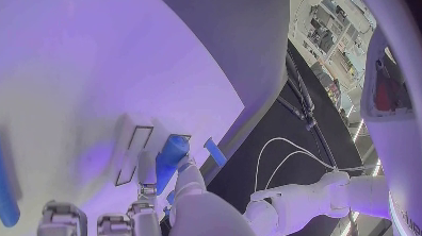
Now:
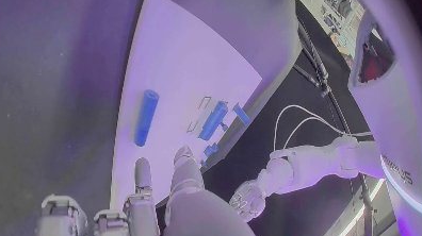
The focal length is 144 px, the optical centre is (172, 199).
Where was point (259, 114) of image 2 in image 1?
[239, 149]
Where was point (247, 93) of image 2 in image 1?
[225, 125]
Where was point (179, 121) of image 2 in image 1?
[101, 173]
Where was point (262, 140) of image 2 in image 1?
[242, 178]
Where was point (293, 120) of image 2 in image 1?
[278, 155]
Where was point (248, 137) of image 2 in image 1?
[226, 175]
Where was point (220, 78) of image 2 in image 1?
[174, 96]
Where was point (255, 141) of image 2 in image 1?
[233, 179]
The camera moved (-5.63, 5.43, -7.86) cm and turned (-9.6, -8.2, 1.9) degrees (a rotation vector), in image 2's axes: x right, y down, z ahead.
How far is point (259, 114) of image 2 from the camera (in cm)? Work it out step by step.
Same point in image 1: (239, 149)
Lens distortion: too large to triangulate
Depth by eye ~ 64.0 cm
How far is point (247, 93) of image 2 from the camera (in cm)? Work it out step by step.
Same point in image 1: (225, 125)
Lens distortion: too large to triangulate
Depth by eye ~ 29.4 cm
